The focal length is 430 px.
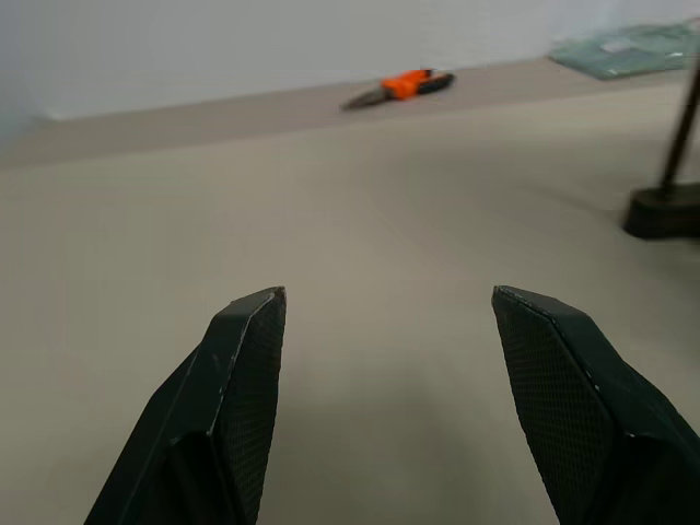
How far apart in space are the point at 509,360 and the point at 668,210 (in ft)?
0.569

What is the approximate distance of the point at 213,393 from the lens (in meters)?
0.063

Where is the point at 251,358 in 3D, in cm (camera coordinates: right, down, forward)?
(-1.7, 1.6, 7.5)

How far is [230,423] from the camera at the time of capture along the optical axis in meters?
0.064

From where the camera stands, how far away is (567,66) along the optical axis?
0.536 meters

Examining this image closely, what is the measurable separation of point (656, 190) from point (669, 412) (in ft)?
0.665

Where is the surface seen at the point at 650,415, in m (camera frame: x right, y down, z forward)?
(0.042, 0.021, 0.059)

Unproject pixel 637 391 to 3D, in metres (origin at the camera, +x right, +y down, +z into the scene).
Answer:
(0.042, 0.019, 0.062)

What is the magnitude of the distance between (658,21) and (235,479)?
76.7cm

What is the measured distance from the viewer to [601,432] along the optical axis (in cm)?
6.1

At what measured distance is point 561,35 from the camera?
580 millimetres

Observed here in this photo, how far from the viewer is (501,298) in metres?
0.098

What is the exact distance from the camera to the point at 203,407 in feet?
0.202

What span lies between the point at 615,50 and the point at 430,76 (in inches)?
8.68

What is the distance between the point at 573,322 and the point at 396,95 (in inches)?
17.88

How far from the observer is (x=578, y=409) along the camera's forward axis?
0.218 ft

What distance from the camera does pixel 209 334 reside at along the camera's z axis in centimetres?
7.4
